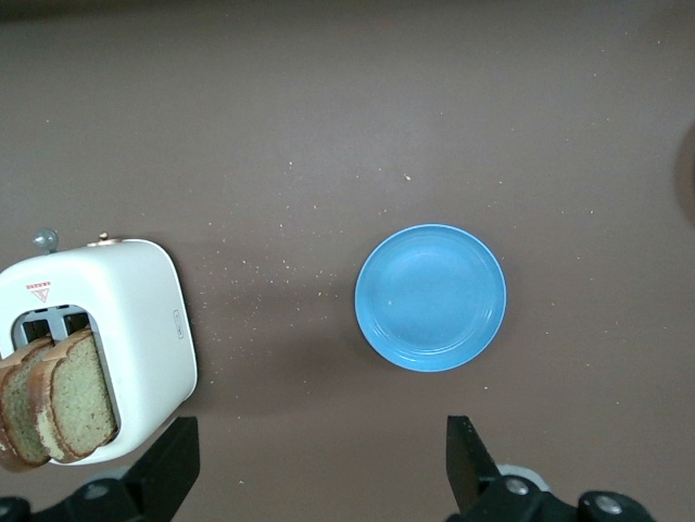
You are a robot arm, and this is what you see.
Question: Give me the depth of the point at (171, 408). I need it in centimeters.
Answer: That's 50.2 cm.

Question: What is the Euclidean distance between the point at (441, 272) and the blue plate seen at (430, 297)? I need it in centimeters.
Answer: My estimate is 3.7 cm.

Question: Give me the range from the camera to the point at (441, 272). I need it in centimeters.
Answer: It's 56.2 cm away.

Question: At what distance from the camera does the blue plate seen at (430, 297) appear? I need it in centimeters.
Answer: 56.7 cm, roughly.

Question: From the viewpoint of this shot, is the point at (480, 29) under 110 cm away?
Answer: Yep

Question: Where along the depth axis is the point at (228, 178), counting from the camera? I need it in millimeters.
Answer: 552 mm from the camera.

